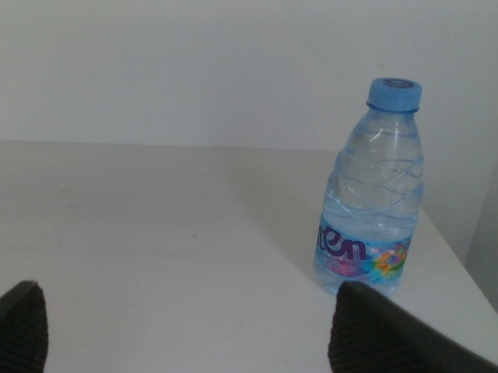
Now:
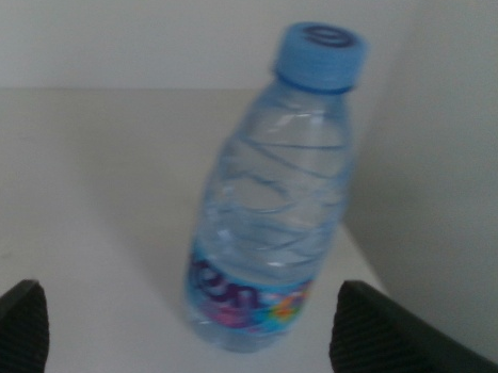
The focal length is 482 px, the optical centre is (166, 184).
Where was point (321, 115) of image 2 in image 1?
[398, 127]
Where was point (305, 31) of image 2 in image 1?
[384, 81]
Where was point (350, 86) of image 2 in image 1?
[416, 109]
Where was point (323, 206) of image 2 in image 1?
[405, 185]
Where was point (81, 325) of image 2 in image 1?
[244, 277]
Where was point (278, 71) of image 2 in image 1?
[370, 104]
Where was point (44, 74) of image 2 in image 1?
[215, 135]
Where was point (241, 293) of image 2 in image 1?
[353, 246]
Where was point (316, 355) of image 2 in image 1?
[415, 312]
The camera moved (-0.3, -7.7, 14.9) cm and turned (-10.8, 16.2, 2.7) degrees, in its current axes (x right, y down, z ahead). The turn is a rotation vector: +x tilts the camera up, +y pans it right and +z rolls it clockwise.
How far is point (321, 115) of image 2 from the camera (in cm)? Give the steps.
Match in image 1: (398, 127)
Lens distortion: small
With the camera's turn undone = (398, 127) rotated by (10.8, -16.2, -2.7) degrees = (247, 33)
Parallax in y = 33 - 115 = -82 px
Pixels from centre = 33 - 184 = -151 px
Depth = (focal length × move down - pixels from centre × move ahead) / parallax = (482 × (-7.7) - (-151) × 14.9) / (-82) = (-3711.4 - (-2249.9)) / (-82) = -1461.5 / (-82) = 17.8 cm
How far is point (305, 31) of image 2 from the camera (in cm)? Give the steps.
Match in image 1: (384, 81)
Lens distortion: small
With the camera's turn undone = (384, 81) rotated by (10.8, -16.2, -2.7) degrees = (236, -14)
Parallax in x = 236 - 305 = -69 px
Pixels from centre = 236 - 166 = 70 px
Depth = (focal length × move right - pixels from centre × move ahead) / parallax = (482 × (-0.3) - 70 × 14.9) / (-69) = (-144.6 - 1043) / (-69) = -1187.6 / (-69) = 17.2 cm
